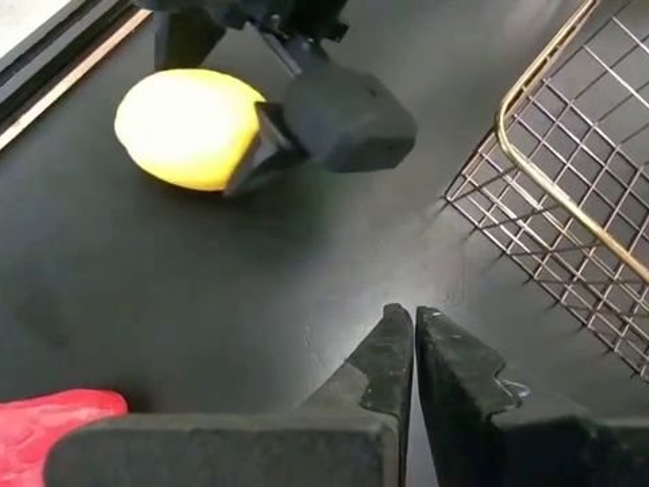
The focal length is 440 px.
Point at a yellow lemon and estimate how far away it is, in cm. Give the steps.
Location: (185, 117)
Edges: (128, 93), (245, 152)
Size in the image = √((245 - 128)² + (152 - 93)²) = 131 px
True size ≈ 6.9 cm
Distance = focal length × true size / size in the image = 440 × 6.9 / 131 = 23.2 cm
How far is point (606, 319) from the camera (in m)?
0.34
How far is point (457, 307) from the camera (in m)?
0.31
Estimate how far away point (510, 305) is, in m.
0.32
